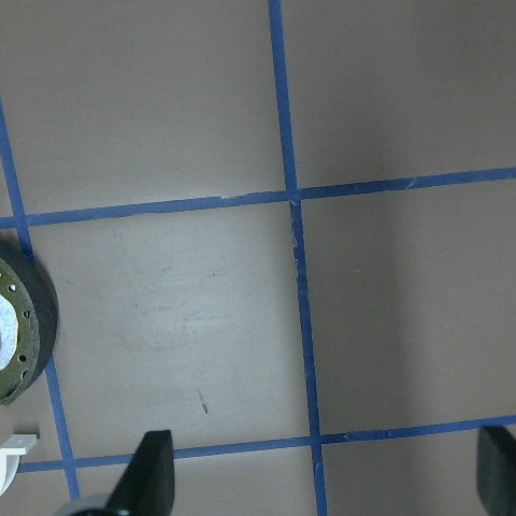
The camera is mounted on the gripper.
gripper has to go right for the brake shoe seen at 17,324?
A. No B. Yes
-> A
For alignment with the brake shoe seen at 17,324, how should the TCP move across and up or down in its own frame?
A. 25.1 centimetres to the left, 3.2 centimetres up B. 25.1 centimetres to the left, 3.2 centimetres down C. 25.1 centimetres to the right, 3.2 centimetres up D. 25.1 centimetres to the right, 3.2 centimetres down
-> B
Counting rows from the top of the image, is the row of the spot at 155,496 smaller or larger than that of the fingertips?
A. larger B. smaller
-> A
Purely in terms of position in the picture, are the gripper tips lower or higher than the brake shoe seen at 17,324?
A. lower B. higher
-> A
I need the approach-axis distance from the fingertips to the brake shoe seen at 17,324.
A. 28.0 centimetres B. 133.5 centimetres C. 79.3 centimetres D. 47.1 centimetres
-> A
